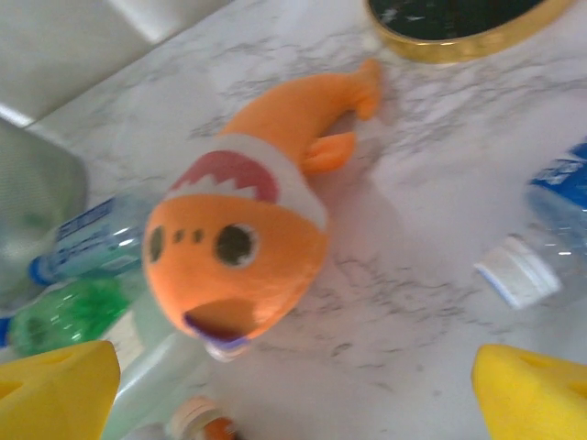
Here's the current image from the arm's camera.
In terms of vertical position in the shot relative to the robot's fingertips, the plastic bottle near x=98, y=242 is further up.
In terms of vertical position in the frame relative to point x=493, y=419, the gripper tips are further up.
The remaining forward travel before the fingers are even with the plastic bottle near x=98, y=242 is 191 millimetres.
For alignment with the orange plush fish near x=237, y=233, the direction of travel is left.
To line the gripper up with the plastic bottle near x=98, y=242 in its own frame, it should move 163 millimetres to the left and 66 millimetres down.
